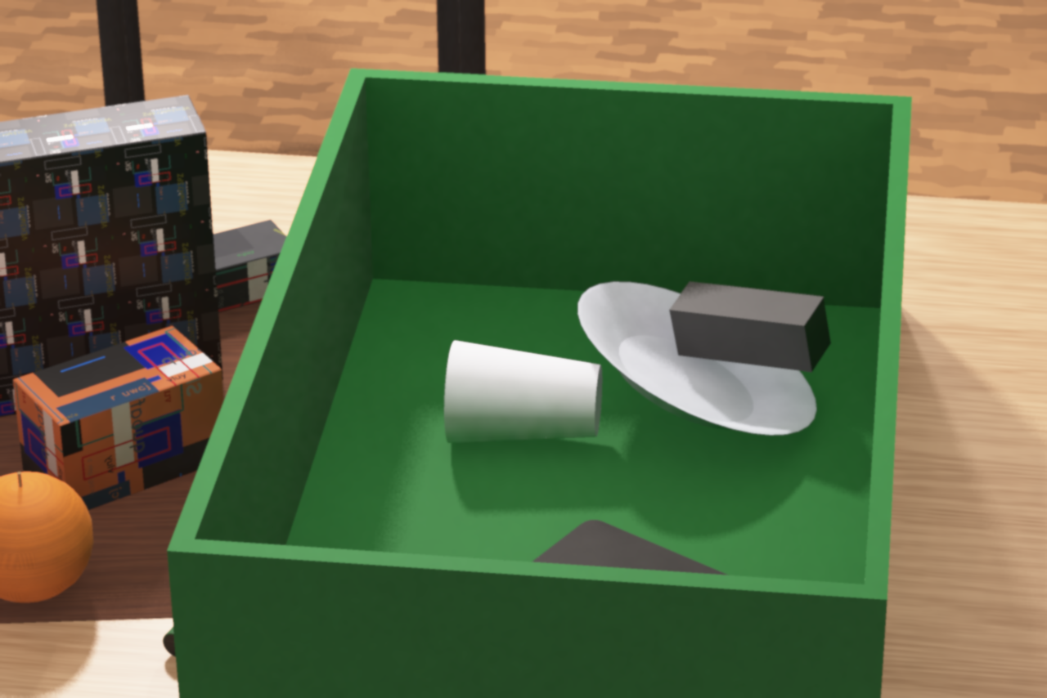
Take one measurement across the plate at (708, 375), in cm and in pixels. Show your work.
True size ≈ 17.5 cm
Edge pixels: (582, 294), (795, 431)
Size in pixels = √((795 - 582)² + (431 - 294)²) = 253 px
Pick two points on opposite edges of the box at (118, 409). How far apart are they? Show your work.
True size ≈ 9.8 cm
Edge pixels: (98, 350), (145, 489)
Size in pixels = √((145 - 98)² + (489 - 350)²) = 147 px
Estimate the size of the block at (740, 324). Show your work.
True size ≈ 11.0 cm
Edge pixels: (671, 317), (829, 335)
Size in pixels = √((829 - 671)² + (335 - 317)²) = 159 px
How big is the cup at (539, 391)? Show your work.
True size ≈ 10.4 cm
Edge pixels: (445, 391), (601, 391)
Size in pixels = 601 - 445 = 156 px
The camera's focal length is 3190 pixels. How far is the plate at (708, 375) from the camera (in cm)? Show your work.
Distance from the camera = focal length · true size / size in pixels = 3190 · 17.5 / 253 = 220.7 cm
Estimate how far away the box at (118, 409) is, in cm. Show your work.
Distance from the camera = focal length · true size / size in pixels = 3190 · 9.8 / 147 = 212.7 cm
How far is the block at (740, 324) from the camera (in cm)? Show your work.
Distance from the camera = focal length · true size / size in pixels = 3190 · 11.0 / 159 = 220.7 cm
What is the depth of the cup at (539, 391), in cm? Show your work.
Distance from the camera = focal length · true size / size in pixels = 3190 · 10.4 / 156 = 212.7 cm
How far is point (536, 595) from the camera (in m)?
1.76
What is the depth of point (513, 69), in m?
4.02
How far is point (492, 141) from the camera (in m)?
2.29
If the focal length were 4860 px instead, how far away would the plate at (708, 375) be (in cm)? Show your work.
Distance from the camera = focal length · true size / size in pixels = 4860 · 17.5 / 253 = 336.2 cm
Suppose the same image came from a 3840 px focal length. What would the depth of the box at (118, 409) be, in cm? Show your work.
Distance from the camera = focal length · true size / size in pixels = 3840 · 9.8 / 147 = 256.0 cm
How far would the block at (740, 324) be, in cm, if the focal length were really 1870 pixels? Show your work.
Distance from the camera = focal length · true size / size in pixels = 1870 · 11.0 / 159 = 129.4 cm
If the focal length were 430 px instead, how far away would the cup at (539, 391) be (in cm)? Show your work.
Distance from the camera = focal length · true size / size in pixels = 430 · 10.4 / 156 = 28.7 cm
